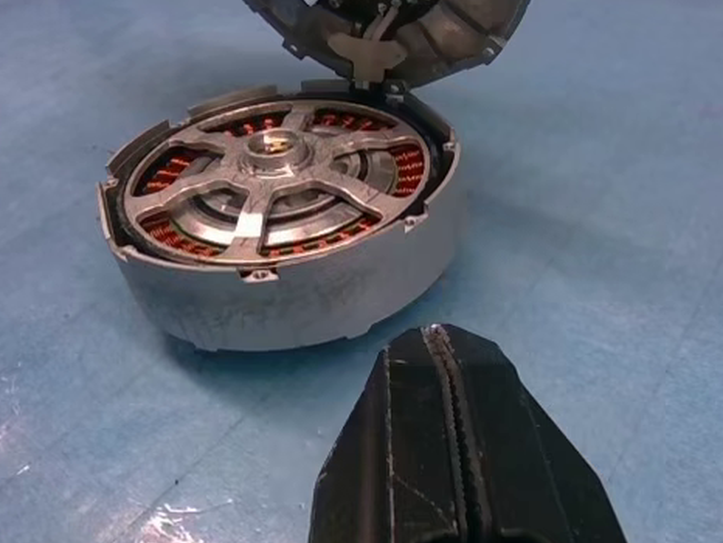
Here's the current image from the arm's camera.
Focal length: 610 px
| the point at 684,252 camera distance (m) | 0.166 |
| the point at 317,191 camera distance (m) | 0.160 |
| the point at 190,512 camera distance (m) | 0.126 |
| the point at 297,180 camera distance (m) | 0.160 |
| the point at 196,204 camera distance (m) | 0.163 |
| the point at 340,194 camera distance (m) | 0.157 |
